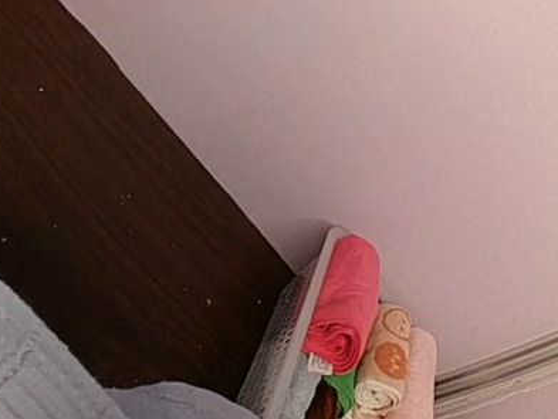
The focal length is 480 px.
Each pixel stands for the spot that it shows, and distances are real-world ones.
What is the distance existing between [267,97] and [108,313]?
11.71 inches

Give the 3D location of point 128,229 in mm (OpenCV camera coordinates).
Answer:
(-146, 18, 451)

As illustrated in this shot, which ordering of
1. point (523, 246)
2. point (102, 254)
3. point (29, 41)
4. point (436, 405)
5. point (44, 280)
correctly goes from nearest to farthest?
point (44, 280), point (102, 254), point (29, 41), point (523, 246), point (436, 405)

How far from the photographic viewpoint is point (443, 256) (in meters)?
0.59

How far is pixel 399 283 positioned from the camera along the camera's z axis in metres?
0.62

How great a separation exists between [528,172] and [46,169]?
0.51 m

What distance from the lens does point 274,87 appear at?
0.54 m

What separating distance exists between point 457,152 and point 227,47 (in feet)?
0.93

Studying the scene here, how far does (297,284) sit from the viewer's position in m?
0.56

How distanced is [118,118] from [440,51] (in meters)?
0.36

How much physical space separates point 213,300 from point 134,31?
12.92 inches

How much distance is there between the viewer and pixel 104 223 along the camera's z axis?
430 mm

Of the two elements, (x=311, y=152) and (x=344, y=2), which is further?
(x=311, y=152)

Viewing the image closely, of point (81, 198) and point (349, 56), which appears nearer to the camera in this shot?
point (81, 198)

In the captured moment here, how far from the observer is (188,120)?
576mm

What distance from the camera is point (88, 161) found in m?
0.45

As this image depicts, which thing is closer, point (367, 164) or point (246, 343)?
point (246, 343)

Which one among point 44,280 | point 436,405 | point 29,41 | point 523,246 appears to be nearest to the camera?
point 44,280

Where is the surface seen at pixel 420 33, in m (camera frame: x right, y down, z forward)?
(0.151, -0.185, 0.470)

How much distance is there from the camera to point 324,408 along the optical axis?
1.431 feet

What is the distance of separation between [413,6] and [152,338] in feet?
1.37

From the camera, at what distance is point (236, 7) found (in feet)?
1.63

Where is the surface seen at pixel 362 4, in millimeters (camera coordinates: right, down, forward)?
(90, -214, 469)
